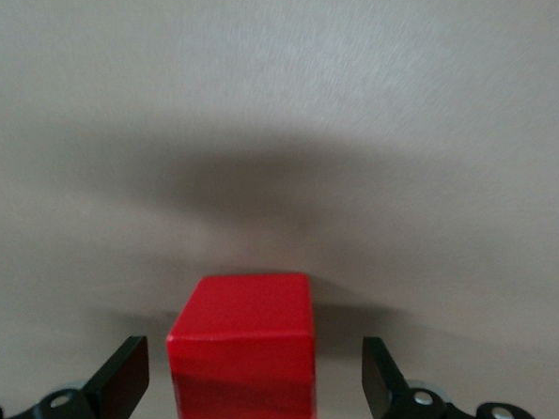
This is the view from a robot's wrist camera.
Question: How far is the point at x=348, y=207 located from the point at x=477, y=185?
A) 3.5cm
B) 2.4cm
C) 5.2cm
D) 7.8cm
Answer: C) 5.2cm

Question: Please estimate how far the point at x=220, y=10 lies from the point at x=57, y=243.
A) 25.6cm
B) 11.8cm
C) 5.4cm
D) 55.6cm
Answer: B) 11.8cm

Question: How far from the camera would you say the point at x=361, y=117 is?
A) 7.5cm
B) 14.0cm
C) 26.0cm
D) 48.2cm
Answer: B) 14.0cm

